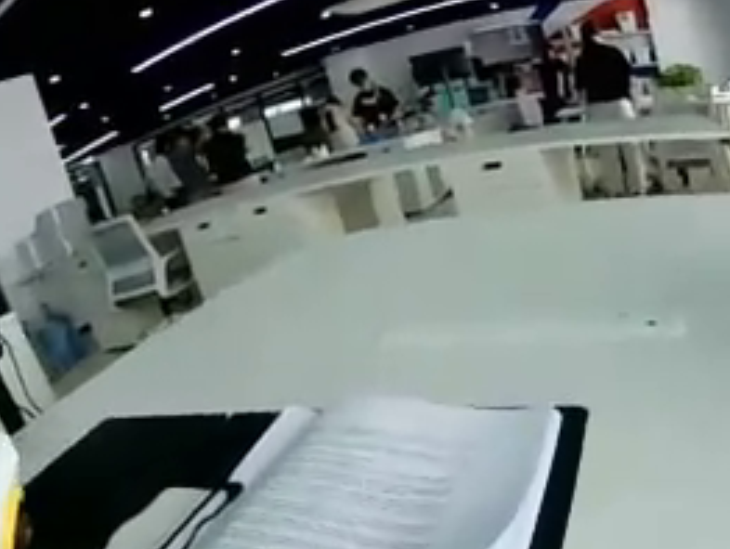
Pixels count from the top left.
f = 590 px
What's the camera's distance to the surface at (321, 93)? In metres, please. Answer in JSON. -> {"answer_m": 5.69}
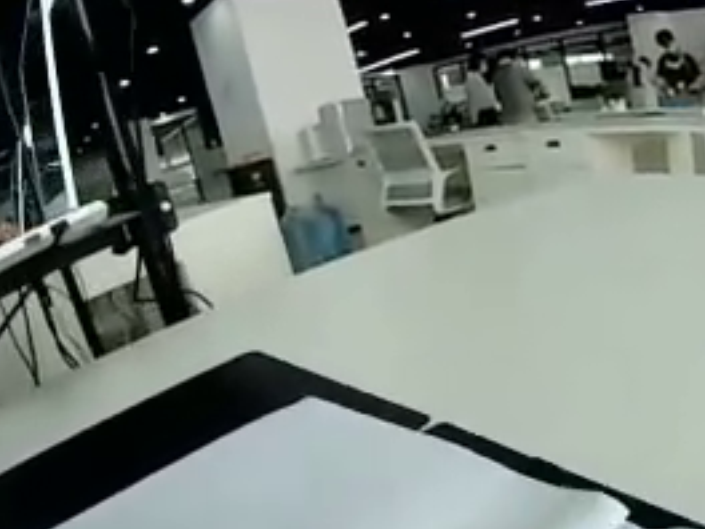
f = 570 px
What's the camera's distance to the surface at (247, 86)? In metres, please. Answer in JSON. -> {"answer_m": 4.42}
